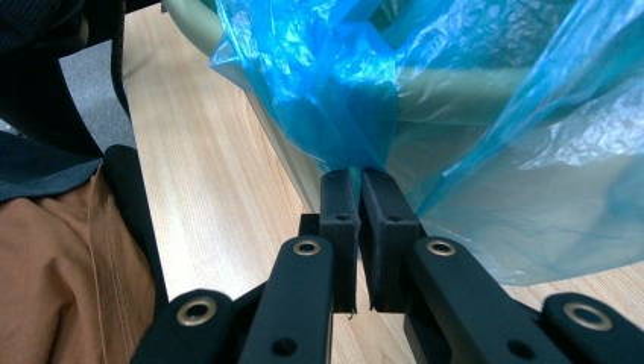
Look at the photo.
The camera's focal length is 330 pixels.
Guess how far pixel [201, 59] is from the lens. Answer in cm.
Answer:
41.3 centimeters
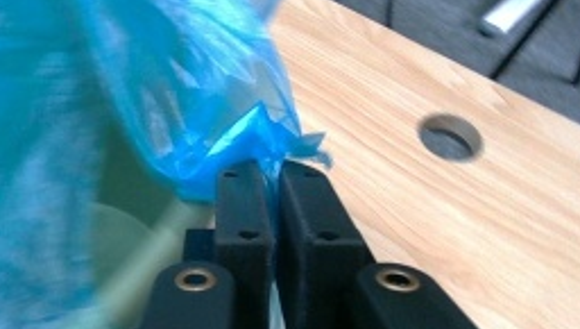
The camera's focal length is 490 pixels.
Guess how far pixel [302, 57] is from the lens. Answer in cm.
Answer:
45.4 centimeters
